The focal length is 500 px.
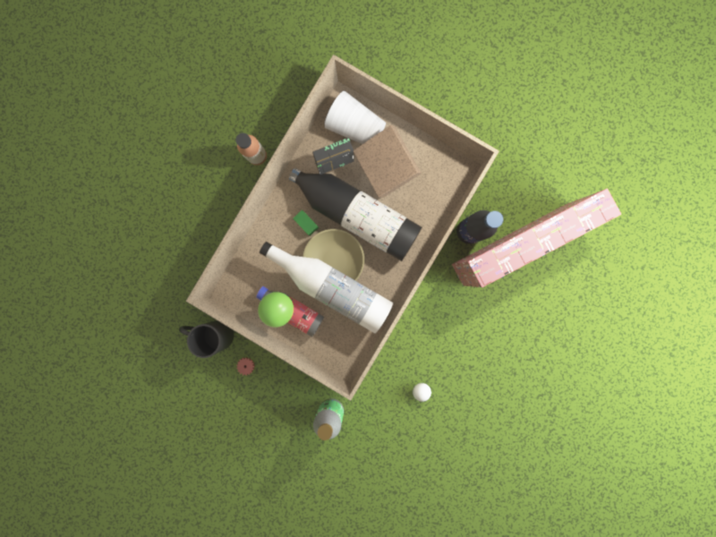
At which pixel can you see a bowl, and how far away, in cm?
(337, 251), 115.1 cm

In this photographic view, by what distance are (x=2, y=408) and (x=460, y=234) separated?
1136 mm

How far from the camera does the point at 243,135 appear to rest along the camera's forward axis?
1035 millimetres

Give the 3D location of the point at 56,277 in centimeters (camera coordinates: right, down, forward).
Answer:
(-70.6, 2.0, 117.1)

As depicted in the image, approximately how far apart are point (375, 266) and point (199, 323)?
0.431 meters

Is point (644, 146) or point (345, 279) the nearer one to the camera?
point (345, 279)

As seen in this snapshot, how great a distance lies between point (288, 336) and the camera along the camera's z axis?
1153 millimetres

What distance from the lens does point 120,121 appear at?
1.175 m

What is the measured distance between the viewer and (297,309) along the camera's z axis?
1.105 m

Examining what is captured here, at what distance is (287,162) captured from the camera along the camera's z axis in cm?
114.7

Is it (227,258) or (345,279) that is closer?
(345,279)

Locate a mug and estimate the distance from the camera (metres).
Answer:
(208,338), 1.156 metres

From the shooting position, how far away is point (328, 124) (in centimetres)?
109.7

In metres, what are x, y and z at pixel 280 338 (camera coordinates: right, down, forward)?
(-0.179, 0.162, 1.154)

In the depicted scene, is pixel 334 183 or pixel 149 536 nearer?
pixel 334 183

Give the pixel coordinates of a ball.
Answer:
(421, 392)

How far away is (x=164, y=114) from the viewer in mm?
1173

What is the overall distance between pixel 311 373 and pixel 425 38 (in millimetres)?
804

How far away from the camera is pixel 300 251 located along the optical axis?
45.54 inches

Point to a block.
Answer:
(305,223)

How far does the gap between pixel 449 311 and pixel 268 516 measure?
63.0 centimetres
